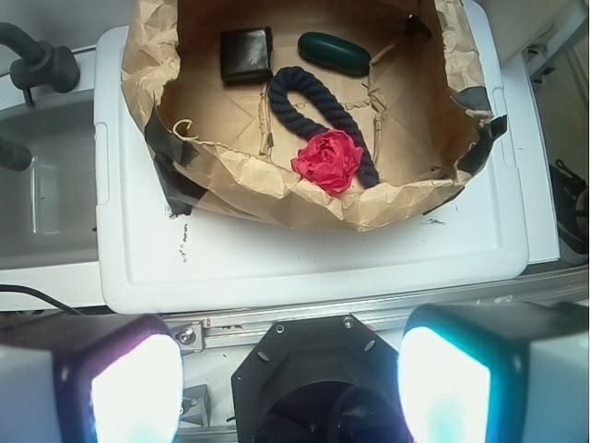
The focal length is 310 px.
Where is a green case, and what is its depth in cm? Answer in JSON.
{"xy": [333, 53], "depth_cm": 27.4}
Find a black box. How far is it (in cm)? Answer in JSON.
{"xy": [246, 54], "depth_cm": 26.8}
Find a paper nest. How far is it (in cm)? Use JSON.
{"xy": [231, 175], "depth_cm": 17.0}
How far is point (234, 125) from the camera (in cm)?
28.0
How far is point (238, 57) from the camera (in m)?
0.268
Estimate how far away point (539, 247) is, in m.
0.271
